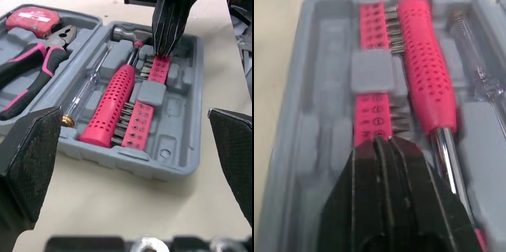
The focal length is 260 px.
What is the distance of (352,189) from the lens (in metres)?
0.065

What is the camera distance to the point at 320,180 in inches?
4.40

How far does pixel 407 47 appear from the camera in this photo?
15.0 centimetres

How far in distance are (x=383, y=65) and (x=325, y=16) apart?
7.1cm

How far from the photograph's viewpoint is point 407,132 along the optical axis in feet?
0.408

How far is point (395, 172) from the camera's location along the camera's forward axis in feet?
0.225

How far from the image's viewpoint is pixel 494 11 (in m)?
0.166

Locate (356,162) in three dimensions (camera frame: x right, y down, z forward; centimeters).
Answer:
(-0.7, 1.0, 7.4)

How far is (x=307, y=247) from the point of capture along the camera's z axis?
9.7 centimetres

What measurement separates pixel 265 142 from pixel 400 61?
0.084m

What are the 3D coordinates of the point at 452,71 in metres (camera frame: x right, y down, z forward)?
(0.041, -0.032, 0.151)

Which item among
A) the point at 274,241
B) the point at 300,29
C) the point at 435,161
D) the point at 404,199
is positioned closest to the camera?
the point at 404,199

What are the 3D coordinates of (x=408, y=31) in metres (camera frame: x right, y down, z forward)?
(0.017, -0.056, 0.156)

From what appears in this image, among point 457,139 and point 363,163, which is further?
point 457,139

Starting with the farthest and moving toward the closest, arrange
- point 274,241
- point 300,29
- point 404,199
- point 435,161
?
point 300,29, point 435,161, point 274,241, point 404,199

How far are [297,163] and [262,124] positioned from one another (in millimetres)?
42

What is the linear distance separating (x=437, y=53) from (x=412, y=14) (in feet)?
0.120

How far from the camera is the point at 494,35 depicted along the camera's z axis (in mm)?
156

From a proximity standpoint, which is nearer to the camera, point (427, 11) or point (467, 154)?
point (467, 154)

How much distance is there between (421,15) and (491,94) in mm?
65

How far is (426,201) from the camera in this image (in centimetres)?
6.1

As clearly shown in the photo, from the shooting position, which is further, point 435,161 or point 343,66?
point 343,66
